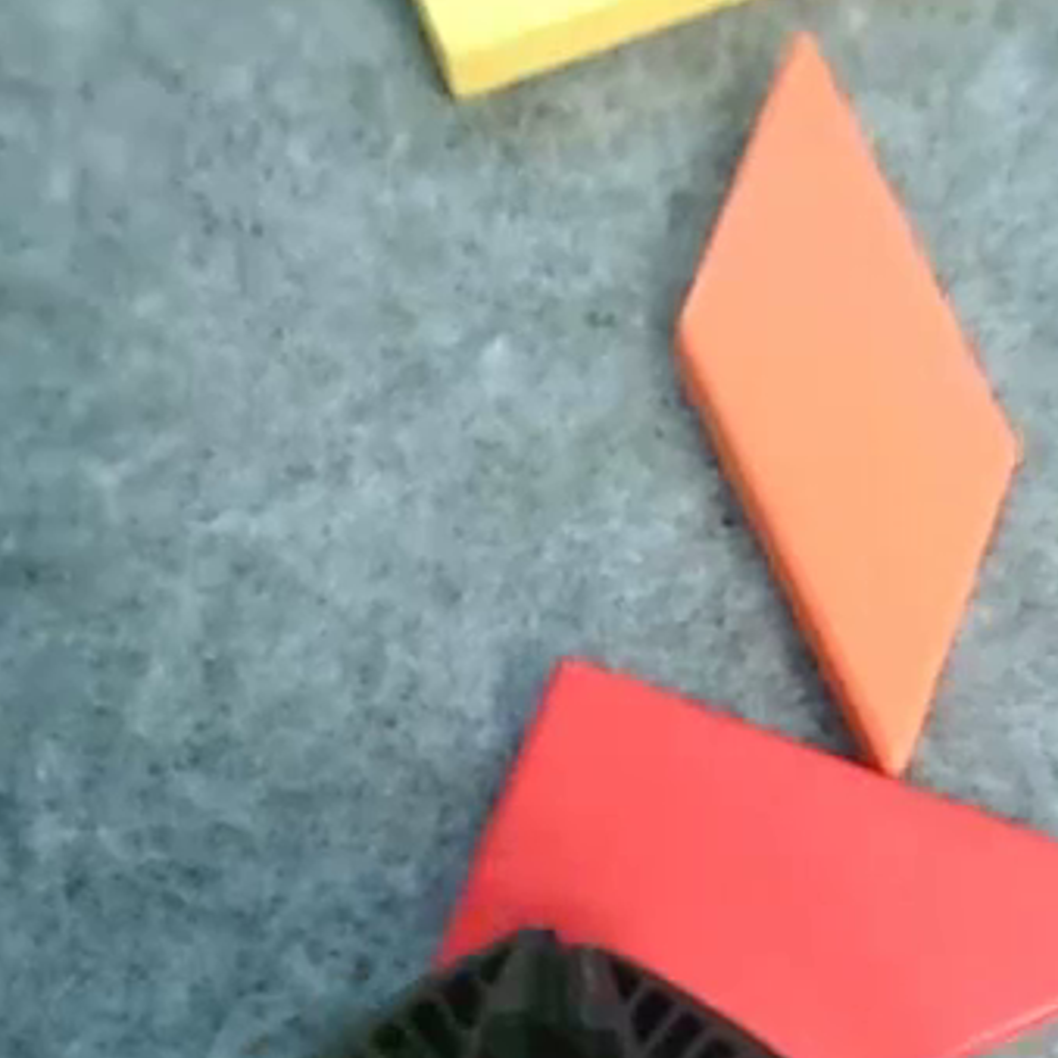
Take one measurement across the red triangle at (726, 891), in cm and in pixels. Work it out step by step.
Physical size ≈ 5.4 cm
Edges: (501, 806), (1056, 1015)
Size in pixels = √((1056 − 501)² + (1015 − 806)²) = 593 px
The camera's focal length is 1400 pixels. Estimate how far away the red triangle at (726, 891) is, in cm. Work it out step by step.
Depth = focal length × physical size ÷ size in pixels = 1400 × 5.4 ÷ 593 = 12.7 cm
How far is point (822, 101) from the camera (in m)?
0.142
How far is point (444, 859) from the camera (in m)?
0.138
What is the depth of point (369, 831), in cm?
13.8
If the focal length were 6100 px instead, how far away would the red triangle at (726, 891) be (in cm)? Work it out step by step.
Depth = focal length × physical size ÷ size in pixels = 6100 × 5.4 ÷ 593 = 55.5 cm
